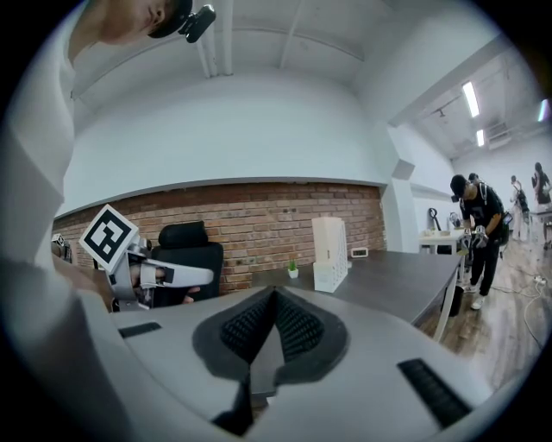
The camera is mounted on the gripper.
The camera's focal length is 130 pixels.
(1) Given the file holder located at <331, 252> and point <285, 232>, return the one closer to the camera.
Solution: the file holder located at <331, 252>
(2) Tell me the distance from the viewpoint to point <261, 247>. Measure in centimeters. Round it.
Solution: 95 cm
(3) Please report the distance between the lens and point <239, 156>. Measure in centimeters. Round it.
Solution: 86 cm
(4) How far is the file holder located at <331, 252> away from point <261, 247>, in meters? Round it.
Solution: 0.55 m
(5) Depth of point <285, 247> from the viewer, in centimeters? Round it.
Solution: 98 cm
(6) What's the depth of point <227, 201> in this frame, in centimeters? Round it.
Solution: 93 cm
